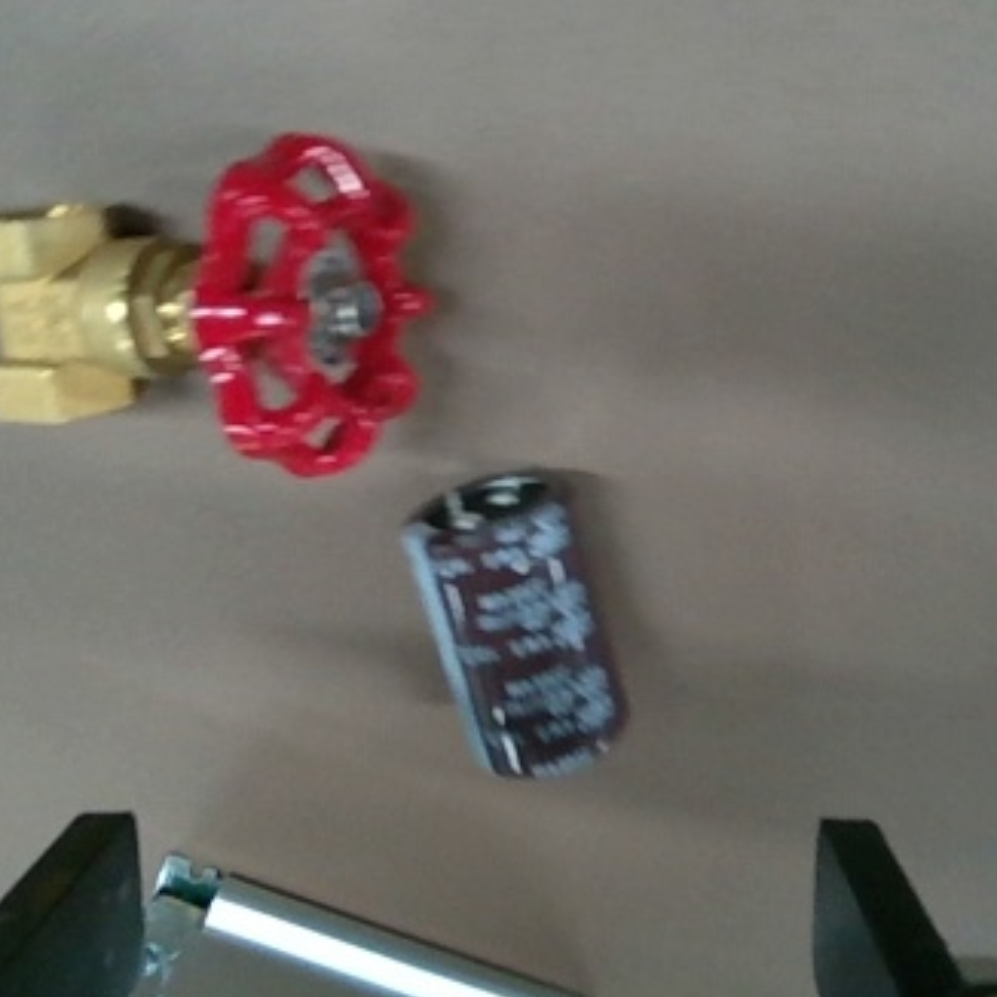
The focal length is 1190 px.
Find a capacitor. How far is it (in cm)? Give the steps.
Position in the image: (518, 625)
Endpoints: (475, 482), (568, 770)
Apparent size = sqrt((568 - 475)^2 + (770 - 482)^2) = 303 px
Real size: about 5.3 cm
Depth = focal length * real size / apparent size = 1190 * 5.3 / 303 = 20.8 cm
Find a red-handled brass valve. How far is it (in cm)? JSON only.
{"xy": [298, 304], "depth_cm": 16.5}
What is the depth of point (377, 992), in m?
0.244
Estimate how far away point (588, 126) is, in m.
0.196
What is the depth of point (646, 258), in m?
0.202
